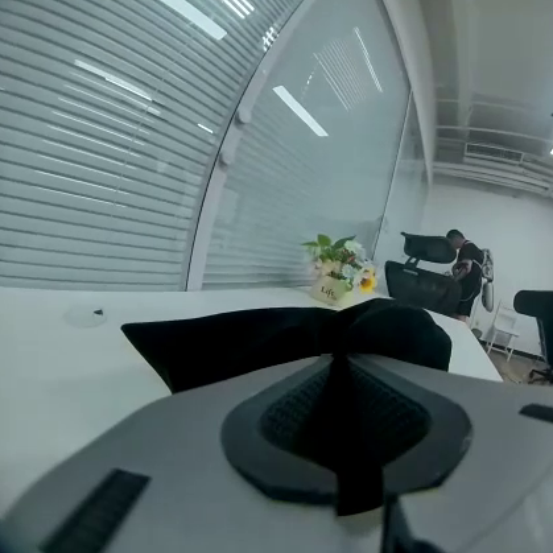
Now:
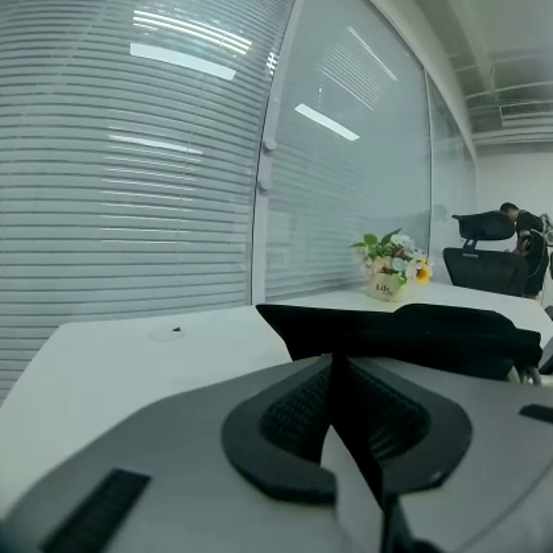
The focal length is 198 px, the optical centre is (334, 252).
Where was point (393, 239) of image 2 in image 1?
[347, 245]
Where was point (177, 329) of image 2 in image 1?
[99, 311]
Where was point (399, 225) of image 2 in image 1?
[351, 231]
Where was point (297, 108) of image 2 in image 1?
[276, 89]
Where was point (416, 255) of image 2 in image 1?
[366, 264]
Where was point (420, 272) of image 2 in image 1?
[365, 281]
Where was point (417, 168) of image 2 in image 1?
[378, 180]
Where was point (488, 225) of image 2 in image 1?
[432, 247]
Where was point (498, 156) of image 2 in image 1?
[450, 187]
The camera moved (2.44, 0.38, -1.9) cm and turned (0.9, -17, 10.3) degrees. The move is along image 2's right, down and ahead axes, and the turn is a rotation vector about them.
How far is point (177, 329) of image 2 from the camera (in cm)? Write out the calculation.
Same point in image 1: (99, 311)
Lens distortion: too large to triangulate
Estimated depth ≈ 26.2 cm
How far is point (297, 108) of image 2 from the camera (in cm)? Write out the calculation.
Same point in image 1: (276, 89)
Lens distortion: too large to triangulate
Estimated depth ≈ 48.5 cm
